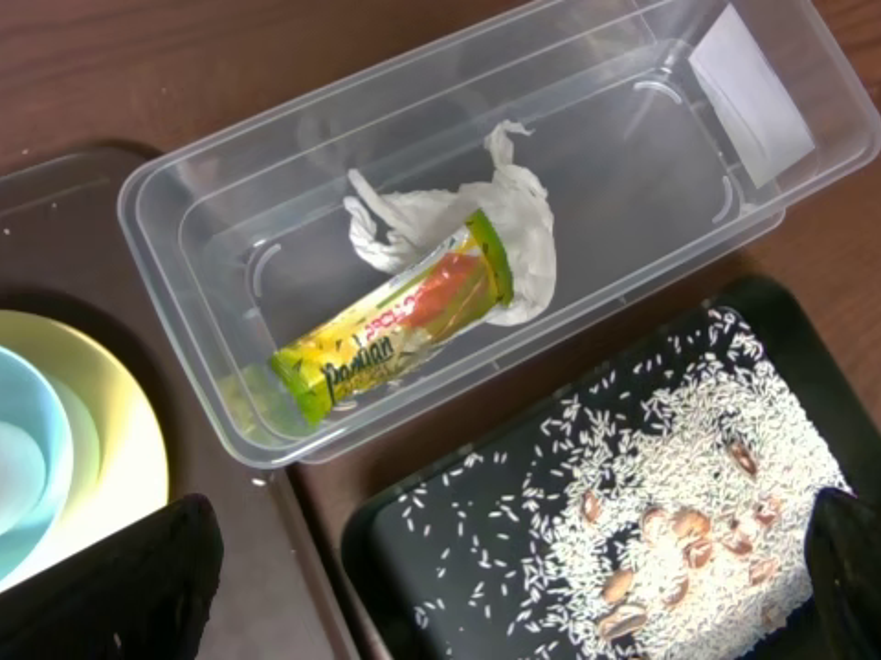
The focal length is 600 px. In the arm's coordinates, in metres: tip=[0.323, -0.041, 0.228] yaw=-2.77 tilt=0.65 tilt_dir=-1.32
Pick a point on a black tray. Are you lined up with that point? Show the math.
Black tray: pixel (386, 560)
Spot straight below the gripper: (462, 483)
Offset right in the image ≈ -0.040 m
Offset up in the image ≈ -0.040 m
Image right, in the arm's axes = (cos(yaw), sin(yaw)) = (cos(-2.77), sin(-2.77)) = (-0.932, -0.363)
Image up, in the arm's axes = (-sin(yaw), cos(yaw)) = (0.363, -0.932)
Move = offset right × image right + offset up × image up = -0.040 × (-0.932, -0.363) + (-0.040) × (0.363, -0.932) = (0.023, 0.052) m
New position = tip + move = (0.323, -0.041) + (0.023, 0.052) = (0.346, 0.011) m
Distance to move = √(0.023² + 0.052²) = 0.057 m
Lined up (within 0.02 m)? 0.057 ≥ 0.02, so no
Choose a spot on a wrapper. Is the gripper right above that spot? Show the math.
Wrapper: pixel (390, 330)
Spot straight below the gripper: (462, 483)
Offset right in the image ≈ -0.040 m
Offset up in the image ≈ 0.077 m
Image right, in the arm's axes = (cos(yaw), sin(yaw)) = (cos(-2.77), sin(-2.77)) = (-0.932, -0.363)
Image up, in the arm's axes = (-sin(yaw), cos(yaw)) = (0.363, -0.932)
Move = offset right × image right + offset up × image up = -0.040 × (-0.932, -0.363) + 0.077 × (0.363, -0.932) = (0.065, -0.057) m
New position = tip + move = (0.323, -0.041) + (0.065, -0.057) = (0.388, -0.098) m
Distance to move = √(0.065² + (-0.057)²) = 0.086 m
Lined up (within 0.02 m)? 0.086 ≥ 0.02, so no
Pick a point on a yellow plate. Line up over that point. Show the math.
Yellow plate: pixel (72, 358)
Spot straight below the gripper: (462, 483)
Offset right in the image ≈ -0.199 m
Offset up in the image ≈ 0.060 m
Image right, in the arm's axes = (cos(yaw), sin(yaw)) = (cos(-2.77), sin(-2.77)) = (-0.932, -0.363)
Image up, in the arm's axes = (-sin(yaw), cos(yaw)) = (0.363, -0.932)
Move = offset right × image right + offset up × image up = -0.199 × (-0.932, -0.363) + 0.060 × (0.363, -0.932) = (0.207, 0.016) m
New position = tip + move = (0.323, -0.041) + (0.207, 0.016) = (0.530, -0.025) m
Distance to move = √(0.207² + 0.016²) = 0.208 m
Lined up to begin with (within 0.02 m)? 0.208 ≥ 0.02, so no
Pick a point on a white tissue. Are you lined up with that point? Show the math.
White tissue: pixel (423, 213)
Spot straight below the gripper: (462, 483)
Offset right in the image ≈ -0.026 m
Offset up in the image ≈ 0.141 m
Image right, in the arm's axes = (cos(yaw), sin(yaw)) = (cos(-2.77), sin(-2.77)) = (-0.932, -0.363)
Image up, in the arm's axes = (-sin(yaw), cos(yaw)) = (0.363, -0.932)
Move = offset right × image right + offset up × image up = -0.026 × (-0.932, -0.363) + 0.141 × (0.363, -0.932) = (0.075, -0.122) m
New position = tip + move = (0.323, -0.041) + (0.075, -0.122) = (0.398, -0.163) m
Distance to move = √(0.075² + (-0.122)²) = 0.143 m
Lined up (within 0.02 m)? 0.143 ≥ 0.02, so no
